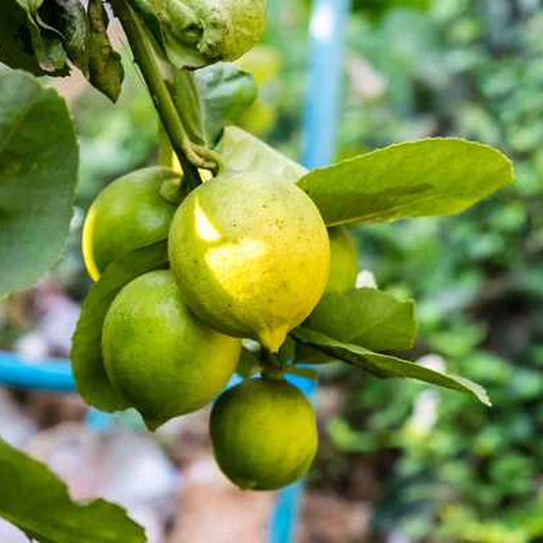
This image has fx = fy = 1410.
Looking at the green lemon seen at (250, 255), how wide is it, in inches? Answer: 2.2 in
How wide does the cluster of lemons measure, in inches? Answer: 3.8 in
